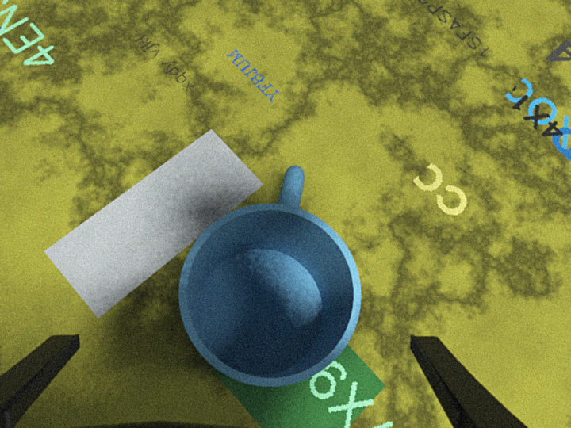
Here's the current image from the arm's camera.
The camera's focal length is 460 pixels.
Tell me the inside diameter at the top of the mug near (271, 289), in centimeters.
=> 7 centimeters
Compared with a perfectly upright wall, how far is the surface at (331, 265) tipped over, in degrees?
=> 0 deg
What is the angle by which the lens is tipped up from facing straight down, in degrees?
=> 19 deg
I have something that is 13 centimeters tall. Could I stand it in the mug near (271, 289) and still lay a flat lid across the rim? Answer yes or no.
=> no
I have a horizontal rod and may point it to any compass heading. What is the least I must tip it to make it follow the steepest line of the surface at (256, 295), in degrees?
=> 0 deg
